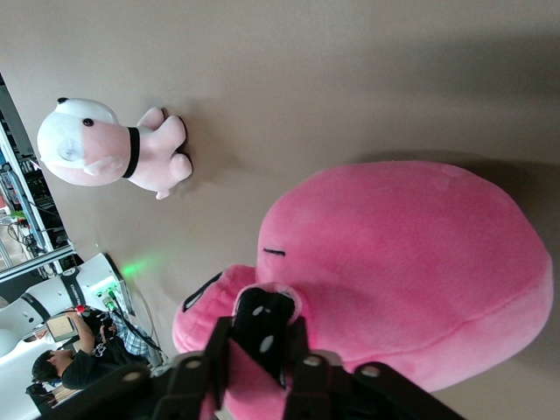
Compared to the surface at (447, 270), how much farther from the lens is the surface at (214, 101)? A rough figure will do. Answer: 25 centimeters.
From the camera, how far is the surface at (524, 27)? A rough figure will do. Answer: 19 centimeters.
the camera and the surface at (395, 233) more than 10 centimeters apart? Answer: Yes.
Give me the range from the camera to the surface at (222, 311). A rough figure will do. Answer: 18 centimeters.
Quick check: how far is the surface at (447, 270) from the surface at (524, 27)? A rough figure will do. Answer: 14 centimeters.
